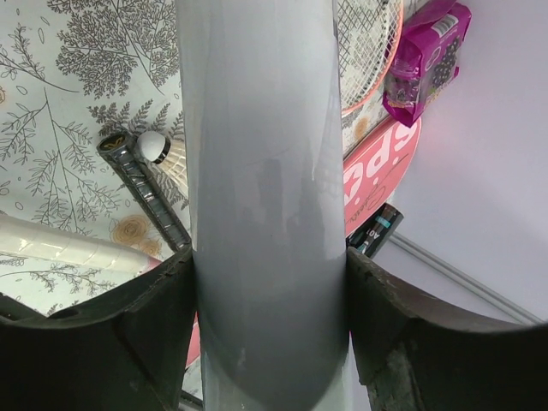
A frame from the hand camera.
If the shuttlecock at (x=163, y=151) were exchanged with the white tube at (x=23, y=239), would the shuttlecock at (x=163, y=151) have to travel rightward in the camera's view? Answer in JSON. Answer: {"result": "no"}
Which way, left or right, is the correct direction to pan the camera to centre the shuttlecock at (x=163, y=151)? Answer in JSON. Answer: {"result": "left"}
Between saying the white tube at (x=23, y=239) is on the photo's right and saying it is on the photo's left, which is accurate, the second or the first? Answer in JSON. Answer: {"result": "the second"}
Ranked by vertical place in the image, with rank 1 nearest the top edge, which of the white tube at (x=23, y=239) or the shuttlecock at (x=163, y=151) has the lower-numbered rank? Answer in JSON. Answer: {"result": "the shuttlecock"}
